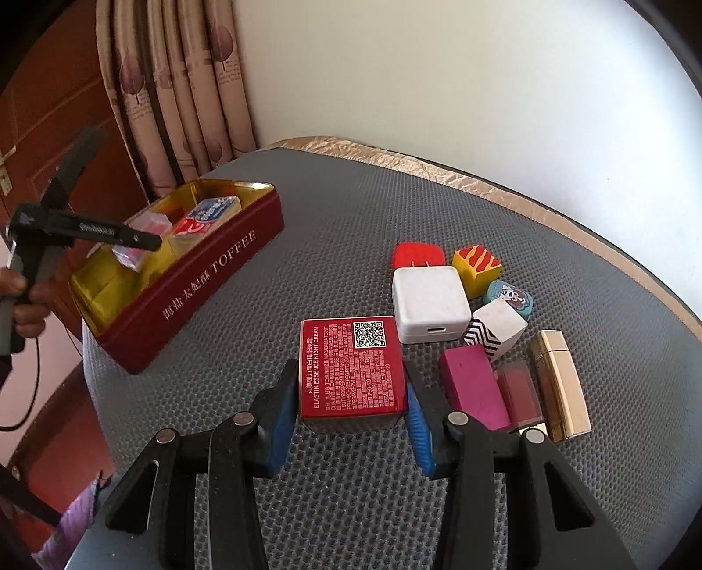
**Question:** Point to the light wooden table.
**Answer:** I don't see any light wooden table in this image.

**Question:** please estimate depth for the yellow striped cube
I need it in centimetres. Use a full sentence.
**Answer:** The estimated depth of the yellow striped cube from the camera is 20.3 centimeters.

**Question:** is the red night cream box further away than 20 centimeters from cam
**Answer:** no

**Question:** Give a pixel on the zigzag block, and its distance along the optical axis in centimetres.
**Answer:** (496,329), 16.4 centimeters

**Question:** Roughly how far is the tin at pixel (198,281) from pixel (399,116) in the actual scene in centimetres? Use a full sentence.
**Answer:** The real-world distance between the tin at pixel (198,281) and pixel (399,116) is approximately 46.8 centimeters.

